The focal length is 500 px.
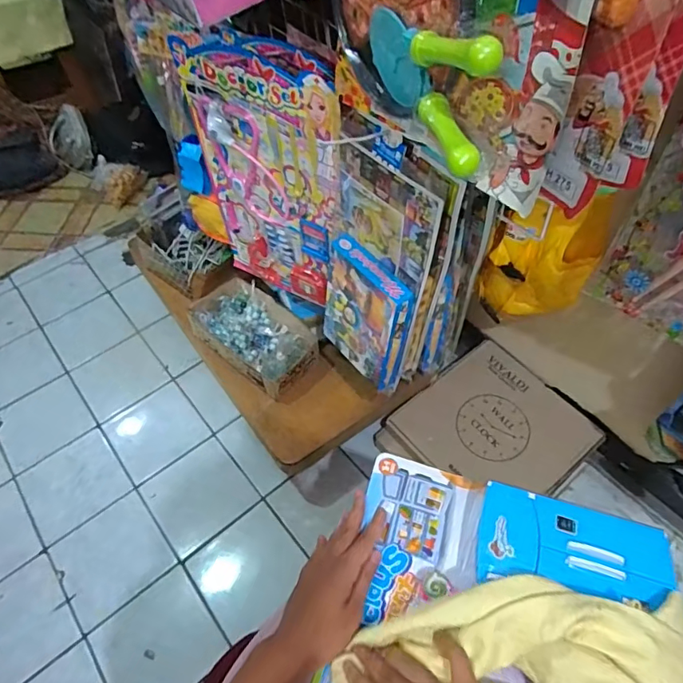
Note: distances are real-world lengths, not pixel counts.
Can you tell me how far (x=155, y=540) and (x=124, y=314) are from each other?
0.65 meters

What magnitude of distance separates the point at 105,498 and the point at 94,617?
232 mm

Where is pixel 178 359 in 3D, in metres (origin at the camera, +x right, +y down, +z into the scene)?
(-0.419, 0.046, 1.275)

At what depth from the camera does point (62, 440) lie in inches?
45.84

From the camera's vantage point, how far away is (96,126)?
195.0 cm

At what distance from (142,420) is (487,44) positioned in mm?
1111

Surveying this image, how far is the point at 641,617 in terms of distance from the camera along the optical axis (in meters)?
0.37

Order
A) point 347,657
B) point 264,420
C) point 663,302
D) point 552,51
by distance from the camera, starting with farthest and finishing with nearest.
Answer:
1. point 264,420
2. point 663,302
3. point 347,657
4. point 552,51

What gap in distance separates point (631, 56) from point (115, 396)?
122.5 centimetres

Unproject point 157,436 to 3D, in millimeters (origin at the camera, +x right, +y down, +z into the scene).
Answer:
(-431, 224, 1163)

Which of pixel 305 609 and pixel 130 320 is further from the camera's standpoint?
pixel 130 320

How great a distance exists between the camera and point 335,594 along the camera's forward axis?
0.41 metres

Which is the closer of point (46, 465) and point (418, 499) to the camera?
point (418, 499)

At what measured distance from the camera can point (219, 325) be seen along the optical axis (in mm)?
1091

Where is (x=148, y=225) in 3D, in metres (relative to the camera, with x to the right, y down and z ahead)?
(-0.473, -0.285, 1.217)

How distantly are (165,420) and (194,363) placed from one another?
6.50 inches

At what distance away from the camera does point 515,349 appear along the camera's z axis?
113.7 centimetres

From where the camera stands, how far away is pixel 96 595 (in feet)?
3.09

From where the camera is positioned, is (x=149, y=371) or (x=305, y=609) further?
(x=149, y=371)

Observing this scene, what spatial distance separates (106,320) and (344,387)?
0.75 meters

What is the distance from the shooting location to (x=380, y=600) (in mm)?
441

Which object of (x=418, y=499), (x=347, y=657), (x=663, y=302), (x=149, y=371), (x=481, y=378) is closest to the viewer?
(x=347, y=657)

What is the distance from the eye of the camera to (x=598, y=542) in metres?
0.45
